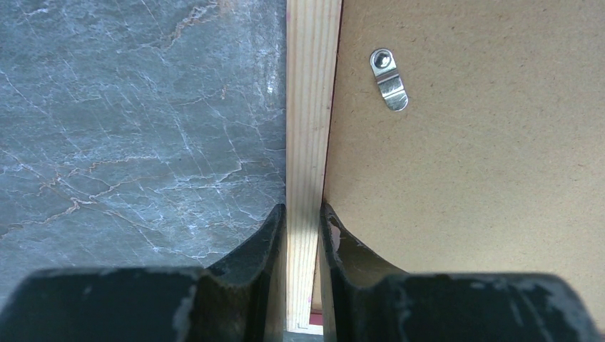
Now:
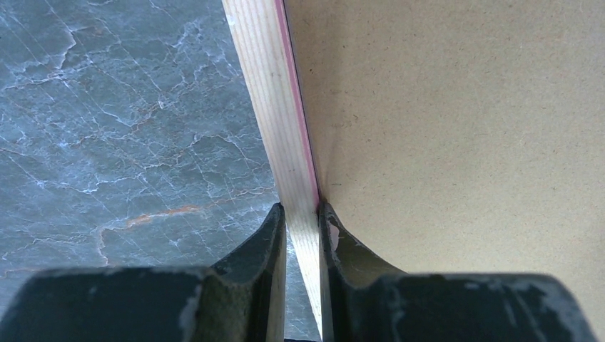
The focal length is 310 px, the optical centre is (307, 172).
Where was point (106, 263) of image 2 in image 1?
hidden
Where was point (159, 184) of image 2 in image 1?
hidden
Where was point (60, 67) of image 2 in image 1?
[219, 181]
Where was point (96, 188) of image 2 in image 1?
[205, 256]
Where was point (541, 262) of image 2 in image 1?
hidden
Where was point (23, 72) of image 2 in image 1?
[186, 181]
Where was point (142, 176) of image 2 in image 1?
hidden
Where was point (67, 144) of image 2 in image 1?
[196, 226]
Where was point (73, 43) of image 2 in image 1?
[239, 169]
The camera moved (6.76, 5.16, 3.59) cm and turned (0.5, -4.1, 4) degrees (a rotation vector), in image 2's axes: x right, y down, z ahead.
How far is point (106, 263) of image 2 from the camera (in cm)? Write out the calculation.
In image 1: hidden, so can't triangulate
Estimated depth ≈ 21.7 cm
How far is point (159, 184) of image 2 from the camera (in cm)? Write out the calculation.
In image 1: hidden, so can't triangulate
Estimated depth ≈ 16.2 cm
